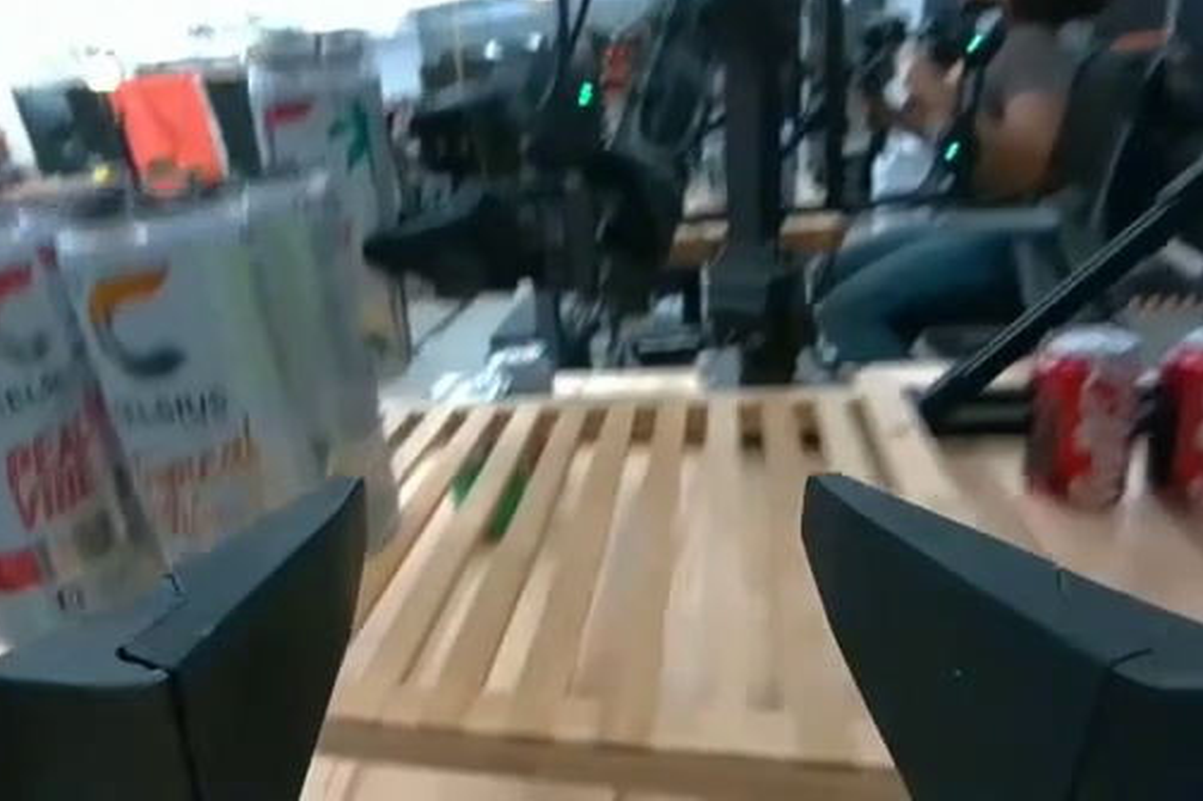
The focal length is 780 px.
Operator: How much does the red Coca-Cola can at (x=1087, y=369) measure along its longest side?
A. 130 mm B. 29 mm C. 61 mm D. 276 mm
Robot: A
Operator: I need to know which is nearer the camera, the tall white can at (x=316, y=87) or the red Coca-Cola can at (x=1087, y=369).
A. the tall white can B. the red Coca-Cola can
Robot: A
